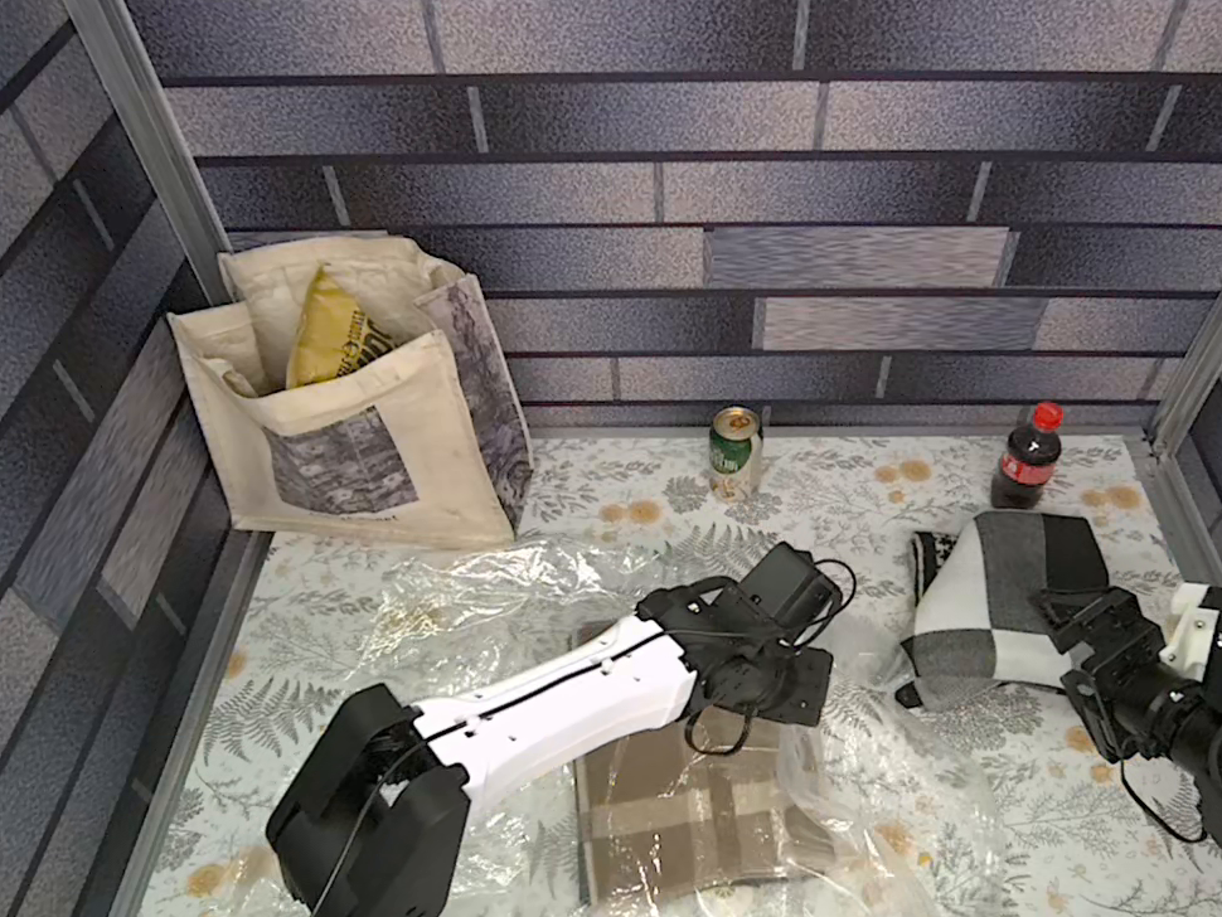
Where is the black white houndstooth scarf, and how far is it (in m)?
(927, 547), 1.053 m
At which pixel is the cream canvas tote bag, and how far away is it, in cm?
(365, 394), 90.1 cm
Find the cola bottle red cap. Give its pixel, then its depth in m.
(1034, 446), 1.068 m
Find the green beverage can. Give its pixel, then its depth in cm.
(736, 444), 107.6 cm
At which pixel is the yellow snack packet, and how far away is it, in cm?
(333, 338), 99.7 cm
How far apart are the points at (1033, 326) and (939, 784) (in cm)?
58.7
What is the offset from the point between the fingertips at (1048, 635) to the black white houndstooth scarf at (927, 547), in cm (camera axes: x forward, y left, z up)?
27.8, 2.9, 6.5
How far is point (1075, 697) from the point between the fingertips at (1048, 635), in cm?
5.6
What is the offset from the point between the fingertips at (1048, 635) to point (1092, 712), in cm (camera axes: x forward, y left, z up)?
-7.6, -0.4, -4.9
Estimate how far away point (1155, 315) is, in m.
1.144
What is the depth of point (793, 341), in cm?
116.7
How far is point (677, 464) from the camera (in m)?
1.201
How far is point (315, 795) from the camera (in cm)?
48.8
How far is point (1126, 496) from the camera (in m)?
1.172
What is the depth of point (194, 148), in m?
0.954
